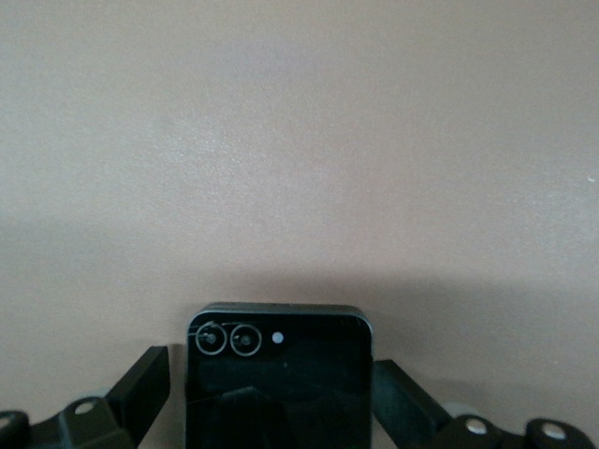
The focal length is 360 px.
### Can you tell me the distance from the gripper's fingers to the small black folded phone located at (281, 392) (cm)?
2.8 cm

